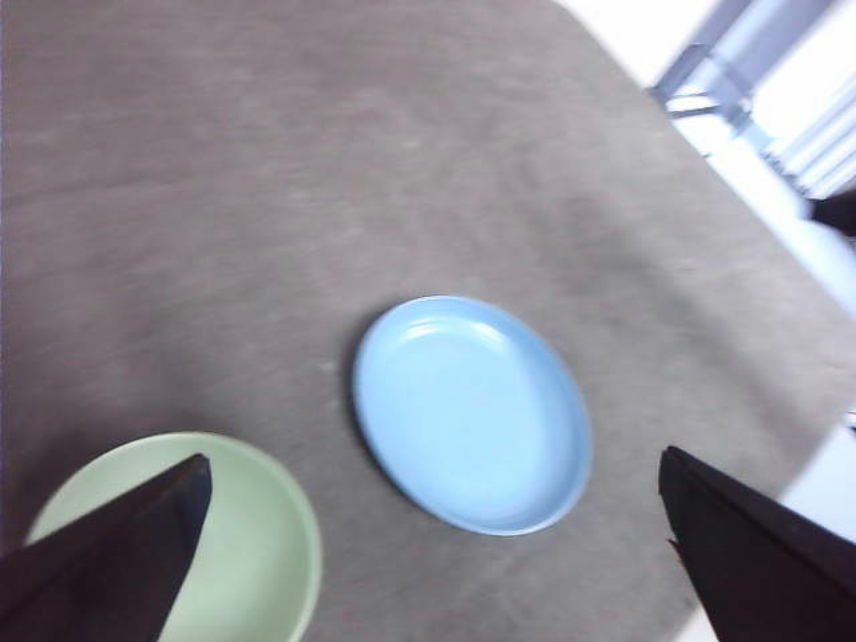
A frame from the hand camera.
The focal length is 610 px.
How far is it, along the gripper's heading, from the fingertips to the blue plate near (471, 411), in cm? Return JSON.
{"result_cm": 33.0}
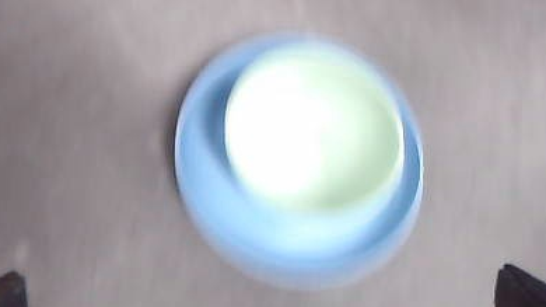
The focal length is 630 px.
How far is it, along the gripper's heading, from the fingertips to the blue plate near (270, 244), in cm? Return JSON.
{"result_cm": 31.7}
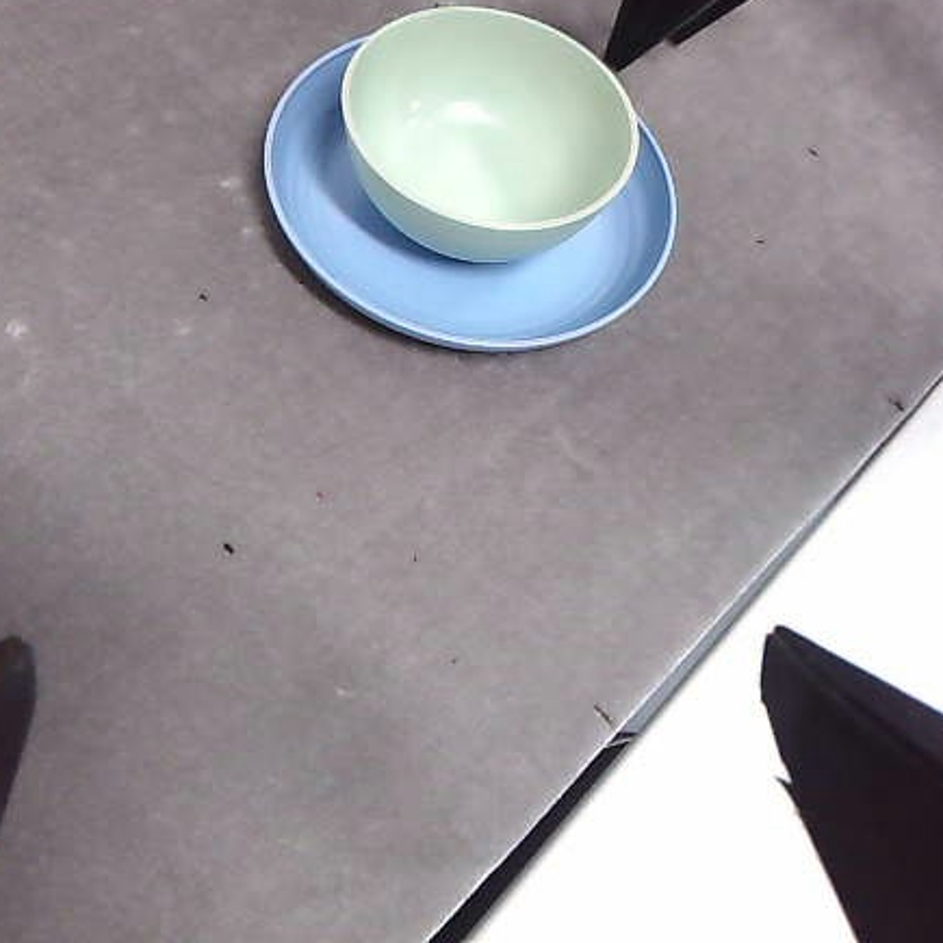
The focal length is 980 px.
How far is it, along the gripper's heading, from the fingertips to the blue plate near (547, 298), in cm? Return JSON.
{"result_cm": 34.6}
